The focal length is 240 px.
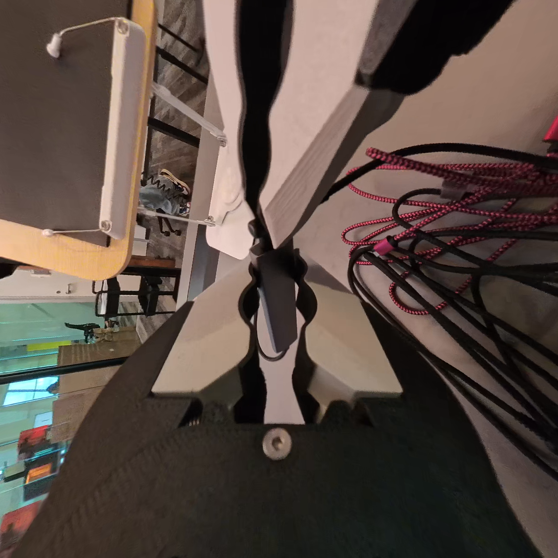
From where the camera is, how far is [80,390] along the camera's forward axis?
2.523 metres

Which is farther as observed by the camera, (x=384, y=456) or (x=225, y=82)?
(x=225, y=82)

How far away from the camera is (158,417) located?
2.26 inches

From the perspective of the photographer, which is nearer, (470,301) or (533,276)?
(533,276)

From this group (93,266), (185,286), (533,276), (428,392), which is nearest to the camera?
(428,392)

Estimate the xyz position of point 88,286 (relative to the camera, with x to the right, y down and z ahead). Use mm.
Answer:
(-2713, 103, 3372)

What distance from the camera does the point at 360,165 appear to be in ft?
0.746

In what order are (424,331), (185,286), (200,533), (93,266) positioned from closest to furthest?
1. (200,533)
2. (424,331)
3. (93,266)
4. (185,286)

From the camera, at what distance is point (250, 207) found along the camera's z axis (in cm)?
9.6

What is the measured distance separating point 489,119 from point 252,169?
0.180 metres

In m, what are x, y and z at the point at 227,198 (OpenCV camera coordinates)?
(-0.088, -0.138, 0.400)

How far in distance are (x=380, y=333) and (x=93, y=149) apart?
0.342 metres

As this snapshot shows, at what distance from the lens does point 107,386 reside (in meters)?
0.064

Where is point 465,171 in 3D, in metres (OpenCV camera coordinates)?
(0.126, -0.073, 0.160)

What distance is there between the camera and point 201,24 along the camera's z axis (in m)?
0.072

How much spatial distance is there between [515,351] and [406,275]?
7.8 centimetres

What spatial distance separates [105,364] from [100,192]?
1605 millimetres

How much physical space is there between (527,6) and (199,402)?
0.917 feet

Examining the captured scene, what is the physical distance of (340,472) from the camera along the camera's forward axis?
45 mm

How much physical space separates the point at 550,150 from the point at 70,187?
1.380 feet

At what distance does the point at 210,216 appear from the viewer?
417mm

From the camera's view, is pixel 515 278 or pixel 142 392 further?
pixel 515 278

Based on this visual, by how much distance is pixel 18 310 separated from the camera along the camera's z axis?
3.774m
